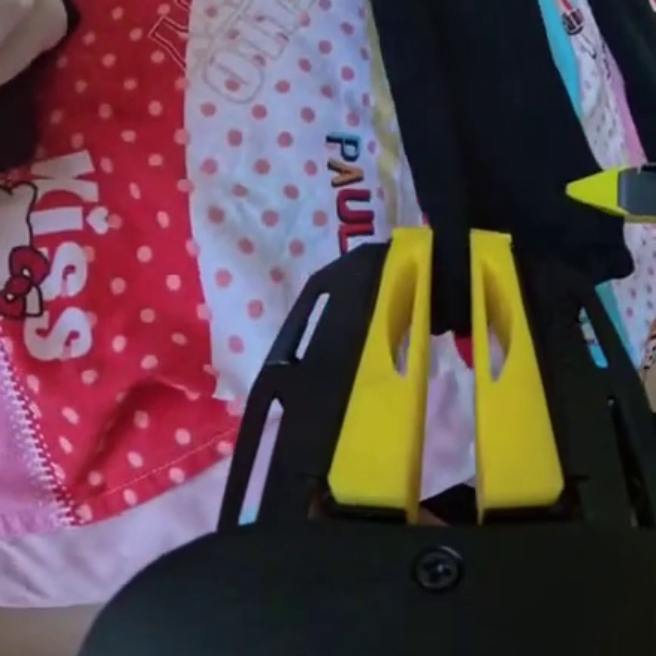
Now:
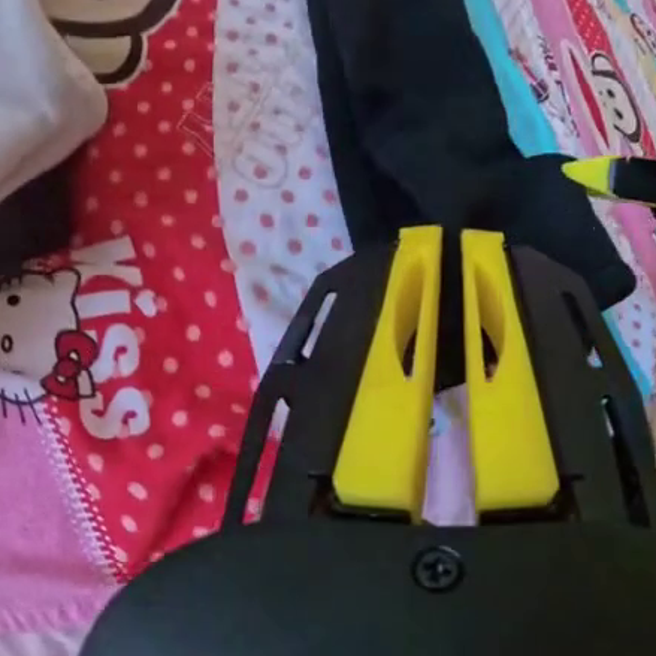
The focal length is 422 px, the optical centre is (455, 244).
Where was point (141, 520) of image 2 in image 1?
[76, 441]
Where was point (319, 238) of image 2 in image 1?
[290, 159]
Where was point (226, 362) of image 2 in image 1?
[173, 286]
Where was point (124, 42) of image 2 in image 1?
out of view
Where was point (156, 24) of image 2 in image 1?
out of view
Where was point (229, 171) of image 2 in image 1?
[199, 82]
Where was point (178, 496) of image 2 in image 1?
[113, 421]
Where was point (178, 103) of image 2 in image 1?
[153, 9]
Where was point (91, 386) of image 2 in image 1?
[40, 304]
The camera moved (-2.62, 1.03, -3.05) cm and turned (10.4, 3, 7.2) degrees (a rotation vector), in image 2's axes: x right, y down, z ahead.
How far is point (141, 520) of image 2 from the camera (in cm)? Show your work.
Same point in image 1: (76, 441)
Lens distortion: too large to triangulate
Depth by eye ≈ 14.0 cm
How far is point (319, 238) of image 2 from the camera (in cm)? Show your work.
Same point in image 1: (290, 159)
Lens distortion: too large to triangulate
Depth by eye ≈ 26.8 cm
